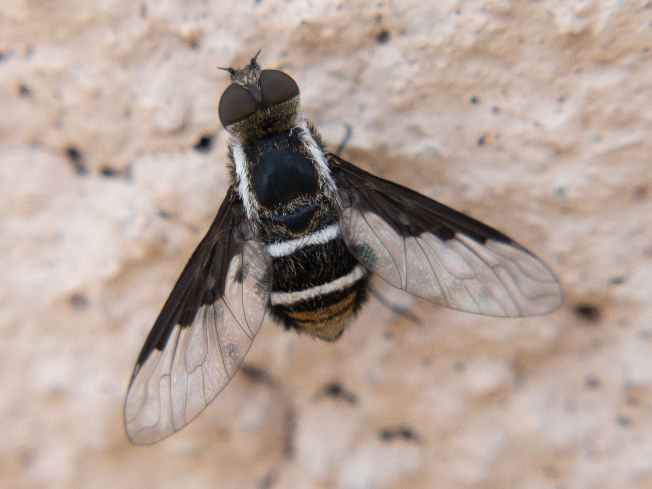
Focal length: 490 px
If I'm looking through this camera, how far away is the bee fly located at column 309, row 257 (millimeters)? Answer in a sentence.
It's roughly 19 millimeters from the lens.
